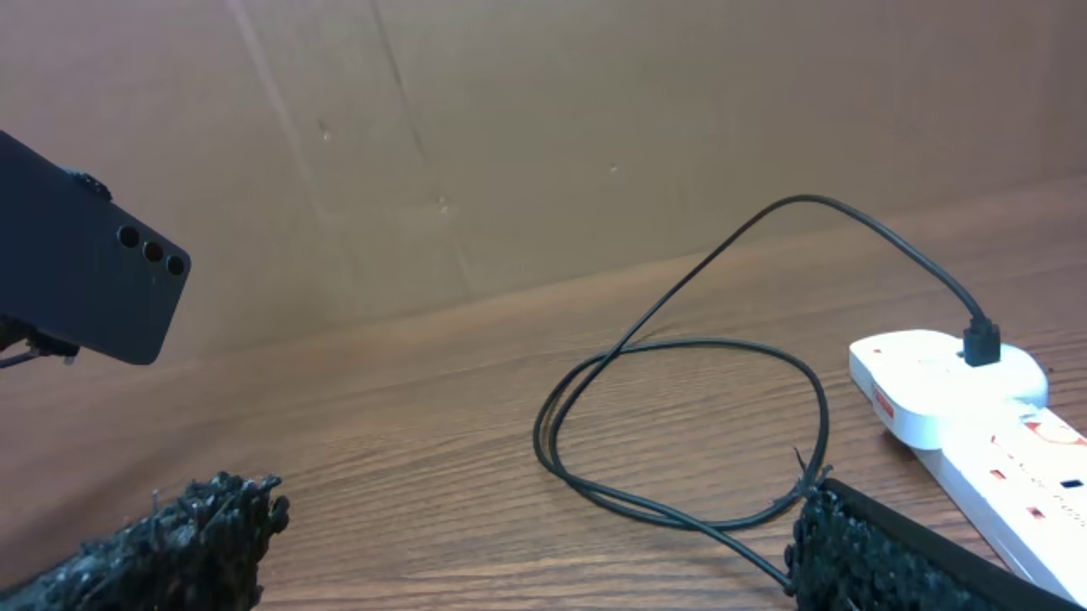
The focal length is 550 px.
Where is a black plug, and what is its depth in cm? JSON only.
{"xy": [982, 333], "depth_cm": 26.2}
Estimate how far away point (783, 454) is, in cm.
32.8
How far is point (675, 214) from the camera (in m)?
0.60
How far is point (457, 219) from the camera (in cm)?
62.5
